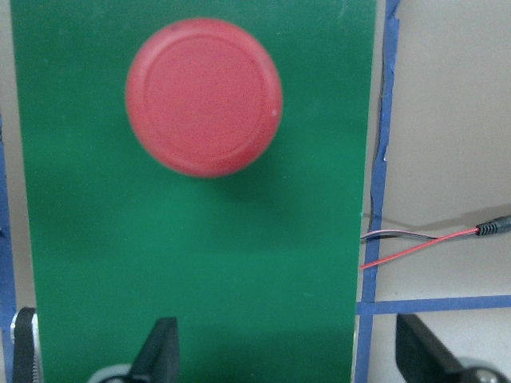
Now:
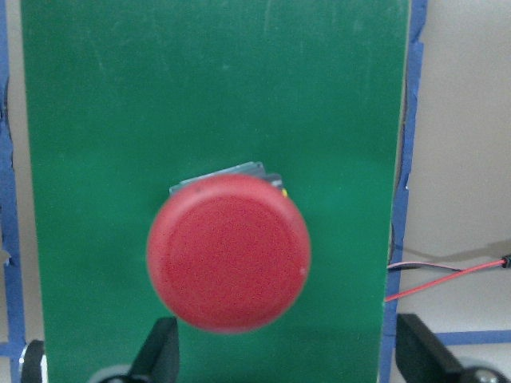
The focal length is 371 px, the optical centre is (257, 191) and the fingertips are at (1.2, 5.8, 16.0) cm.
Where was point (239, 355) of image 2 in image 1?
[226, 323]
